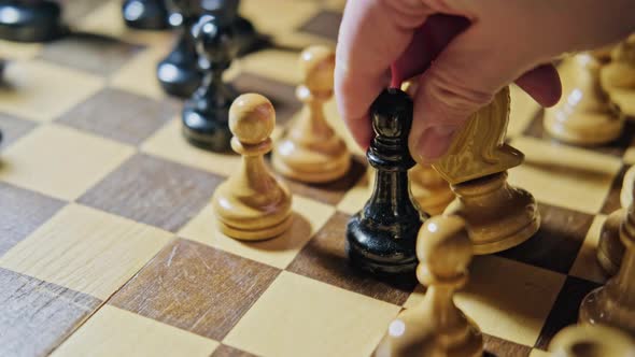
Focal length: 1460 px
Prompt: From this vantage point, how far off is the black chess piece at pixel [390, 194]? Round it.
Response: Depth: 46 cm.

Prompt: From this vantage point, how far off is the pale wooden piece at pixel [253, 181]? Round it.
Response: Depth: 48 cm.

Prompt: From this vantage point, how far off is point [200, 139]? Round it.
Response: Depth: 53 cm.

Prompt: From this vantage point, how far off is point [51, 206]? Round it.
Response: Depth: 49 cm.

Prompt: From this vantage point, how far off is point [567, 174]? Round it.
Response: Depth: 52 cm.

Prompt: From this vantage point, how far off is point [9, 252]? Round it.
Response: Depth: 47 cm.

